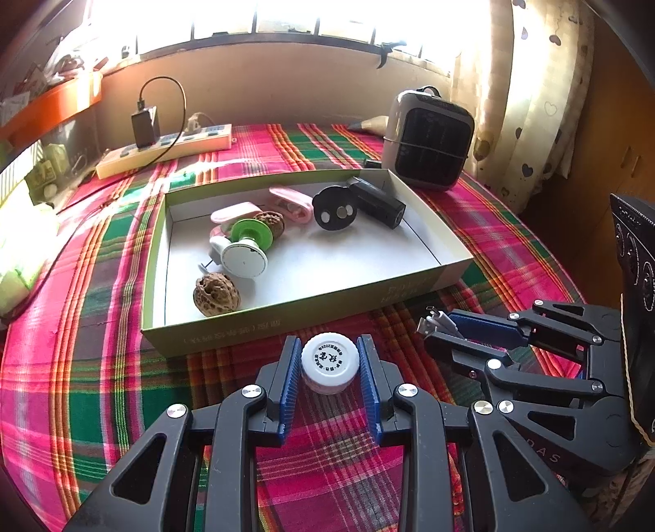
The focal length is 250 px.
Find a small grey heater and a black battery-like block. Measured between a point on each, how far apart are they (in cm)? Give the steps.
Small grey heater: pixel (430, 143), depth ≈ 26.8 cm
Black battery-like block: pixel (379, 203), depth ≈ 23.4 cm
Difference in the image plane ≈ 12.6 cm
Depth difference = 26.8 − 23.4 = 3.4 cm
Distance = √(difference in the image plane² + depth difference²) = √(12.6² + 3.4²) = 13.1 cm
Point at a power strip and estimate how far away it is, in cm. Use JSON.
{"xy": [161, 146], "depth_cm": 29.8}
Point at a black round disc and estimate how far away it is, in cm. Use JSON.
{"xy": [335, 208], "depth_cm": 22.4}
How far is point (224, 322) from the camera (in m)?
0.12
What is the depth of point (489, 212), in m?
0.33
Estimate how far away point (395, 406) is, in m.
0.07
